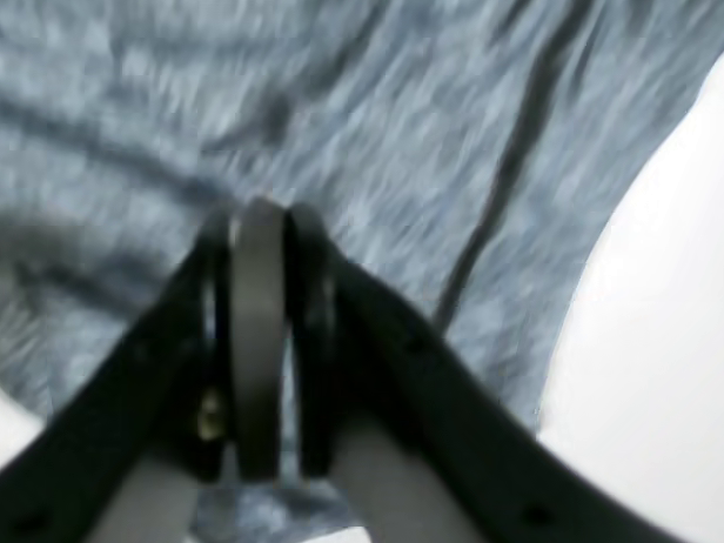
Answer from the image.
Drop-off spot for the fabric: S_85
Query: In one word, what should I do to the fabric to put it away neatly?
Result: Fold
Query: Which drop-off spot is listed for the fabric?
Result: The fabric's listed drop-off spot is S_85.
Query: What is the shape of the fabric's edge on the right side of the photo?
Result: It is a slanting, gently curved line.
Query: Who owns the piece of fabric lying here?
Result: Can't tell from the photo.
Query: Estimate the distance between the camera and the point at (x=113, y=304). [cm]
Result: 20 cm
